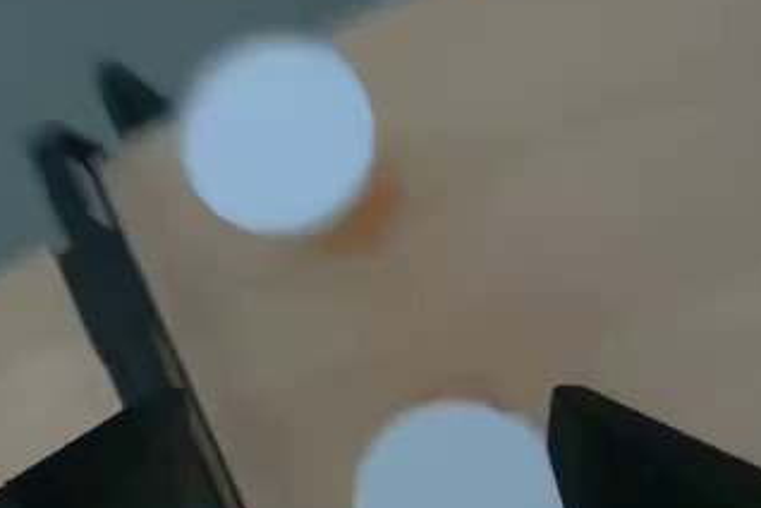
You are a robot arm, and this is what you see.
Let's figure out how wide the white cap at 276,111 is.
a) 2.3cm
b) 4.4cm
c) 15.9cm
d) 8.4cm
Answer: b
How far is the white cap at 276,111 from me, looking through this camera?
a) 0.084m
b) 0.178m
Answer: b
